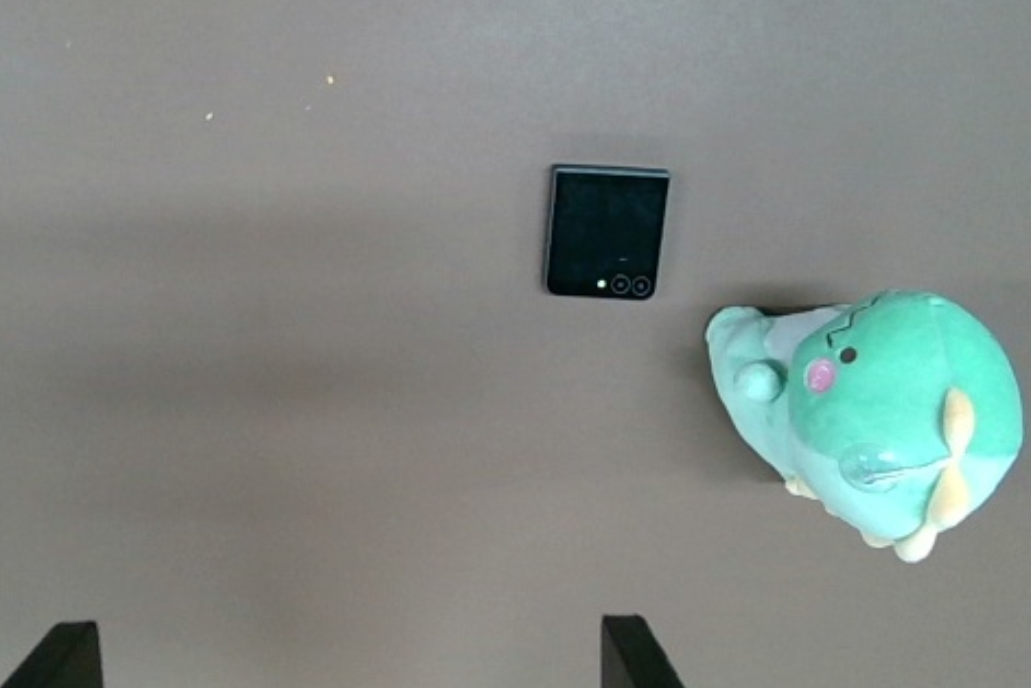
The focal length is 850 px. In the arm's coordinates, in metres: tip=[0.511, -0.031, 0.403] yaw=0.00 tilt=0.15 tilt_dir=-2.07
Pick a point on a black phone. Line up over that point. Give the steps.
Black phone: pixel (605, 211)
Going straight down, the gripper lands at: (428, 267)
Error right in the image: about 0.112 m
Error up in the image: about 0.038 m
Image right, in the arm's axes = (cos(yaw), sin(yaw)) = (cos(0.00), sin(0.00)) = (1.000, 0.000)
Image up, in the arm's axes = (-sin(yaw), cos(yaw)) = (0.000, 1.000)
Move = error right * image right + error up * image up = 0.112 * (1.000, 0.000) + 0.038 * (0.000, 1.000) = (0.112, 0.038) m
Target = tip + move = (0.511, -0.031) + (0.112, 0.038) = (0.623, 0.007) m
Length of the move = sqrt(0.112^2 + 0.038^2) = 0.118 m
Lined up already (within 0.02 m)? 0.118 >= 0.02, so no
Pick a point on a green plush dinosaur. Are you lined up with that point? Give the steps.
Green plush dinosaur: pixel (881, 399)
Going straight down, the gripper lands at: (428, 267)
Error right in the image: about 0.218 m
Error up in the image: about -0.033 m
Image right, in the arm's axes = (cos(yaw), sin(yaw)) = (cos(0.00), sin(0.00)) = (1.000, 0.000)
Image up, in the arm's axes = (-sin(yaw), cos(yaw)) = (0.000, 1.000)
Move = error right * image right + error up * image up = 0.218 * (1.000, 0.000) + (-0.033) * (0.000, 1.000) = (0.218, -0.033) m
Target = tip + move = (0.511, -0.031) + (0.218, -0.033) = (0.729, -0.064) m
Length of the move = sqrt(0.218^2 + (-0.033)^2) = 0.220 m
Lined up (within 0.02 m)? 0.220 >= 0.02, so no
